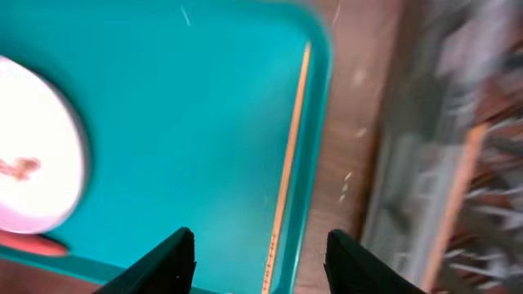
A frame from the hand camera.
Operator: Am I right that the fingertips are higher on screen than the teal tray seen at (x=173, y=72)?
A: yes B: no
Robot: B
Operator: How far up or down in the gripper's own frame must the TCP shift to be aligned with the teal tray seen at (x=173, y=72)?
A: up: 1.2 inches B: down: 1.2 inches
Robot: A
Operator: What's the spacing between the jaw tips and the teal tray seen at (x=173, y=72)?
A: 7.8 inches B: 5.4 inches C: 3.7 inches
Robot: A
